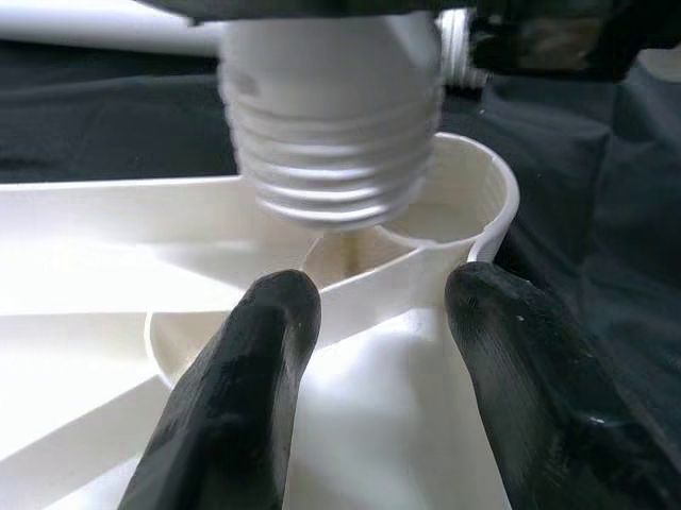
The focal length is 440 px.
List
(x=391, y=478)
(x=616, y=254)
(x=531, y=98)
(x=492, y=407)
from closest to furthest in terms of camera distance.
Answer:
(x=492, y=407) → (x=391, y=478) → (x=616, y=254) → (x=531, y=98)

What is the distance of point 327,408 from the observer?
135 millimetres

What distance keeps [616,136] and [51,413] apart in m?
0.290

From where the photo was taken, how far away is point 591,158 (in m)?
0.225

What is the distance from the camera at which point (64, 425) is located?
0.387 ft

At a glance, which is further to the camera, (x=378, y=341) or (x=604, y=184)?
(x=604, y=184)

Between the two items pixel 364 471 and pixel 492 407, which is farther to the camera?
pixel 364 471

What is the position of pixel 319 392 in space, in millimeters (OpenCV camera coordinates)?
(-8, 44, 138)

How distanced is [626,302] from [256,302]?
0.158 metres

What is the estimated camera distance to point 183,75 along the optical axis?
0.895 feet

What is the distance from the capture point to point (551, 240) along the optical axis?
19.1 cm

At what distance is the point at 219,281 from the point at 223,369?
0.374 feet

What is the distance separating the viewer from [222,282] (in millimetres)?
171

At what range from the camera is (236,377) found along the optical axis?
0.200 ft

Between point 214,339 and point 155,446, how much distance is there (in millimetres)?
19

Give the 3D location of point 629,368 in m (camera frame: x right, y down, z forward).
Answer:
(0.102, 0.041, 0.154)

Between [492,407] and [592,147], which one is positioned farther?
[592,147]

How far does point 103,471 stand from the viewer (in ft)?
0.430

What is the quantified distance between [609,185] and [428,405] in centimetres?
15.5

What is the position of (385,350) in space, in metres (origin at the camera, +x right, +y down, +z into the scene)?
(0.013, 0.032, 0.144)

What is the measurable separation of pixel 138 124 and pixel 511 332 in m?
0.260

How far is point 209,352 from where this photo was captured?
69 mm

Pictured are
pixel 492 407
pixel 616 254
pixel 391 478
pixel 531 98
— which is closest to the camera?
pixel 492 407
